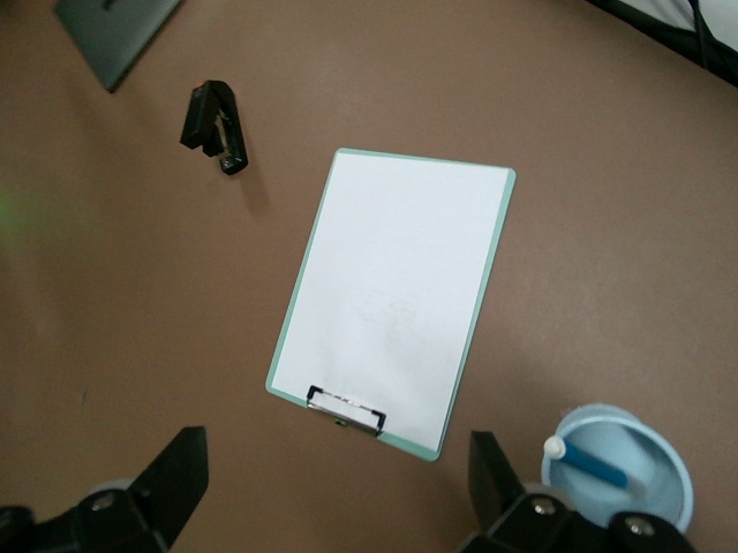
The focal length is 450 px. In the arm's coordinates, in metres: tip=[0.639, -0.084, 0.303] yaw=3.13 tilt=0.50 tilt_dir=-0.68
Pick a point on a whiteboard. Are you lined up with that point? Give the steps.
Whiteboard: at (377, 328)
Spot straight below the gripper: (481, 390)
Gap right in the image ≈ -0.109 m
Gap up in the image ≈ 0.065 m
Image right, in the arm's axes = (cos(yaw), sin(yaw)) = (cos(3.13), sin(3.13)) = (-1.000, 0.012)
Image up, in the arm's axes = (-sin(yaw), cos(yaw)) = (-0.012, -1.000)
Move = gap right × image right + gap up × image up = -0.109 × (-1.000, 0.012) + 0.065 × (-0.012, -1.000) = (0.108, -0.066) m
New position = tip + move = (0.639, -0.084) + (0.108, -0.066) = (0.747, -0.150) m
Length of the move = √(0.108² + (-0.066)²) = 0.127 m
Lined up (within 0.02 m)? 0.127 ≥ 0.02, so no
